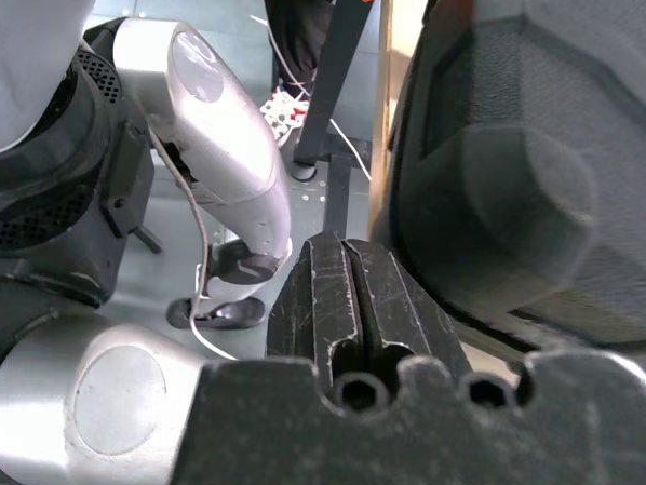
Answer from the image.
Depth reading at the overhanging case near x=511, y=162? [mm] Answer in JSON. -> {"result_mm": 90}
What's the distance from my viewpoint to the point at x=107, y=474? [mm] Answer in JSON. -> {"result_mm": 210}
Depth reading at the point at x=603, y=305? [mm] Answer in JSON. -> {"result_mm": 99}
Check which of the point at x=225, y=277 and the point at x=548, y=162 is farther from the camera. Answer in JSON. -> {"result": "point at x=225, y=277"}
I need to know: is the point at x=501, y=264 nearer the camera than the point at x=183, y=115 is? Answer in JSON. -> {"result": true}
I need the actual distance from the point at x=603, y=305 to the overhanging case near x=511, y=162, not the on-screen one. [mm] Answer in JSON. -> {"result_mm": 41}
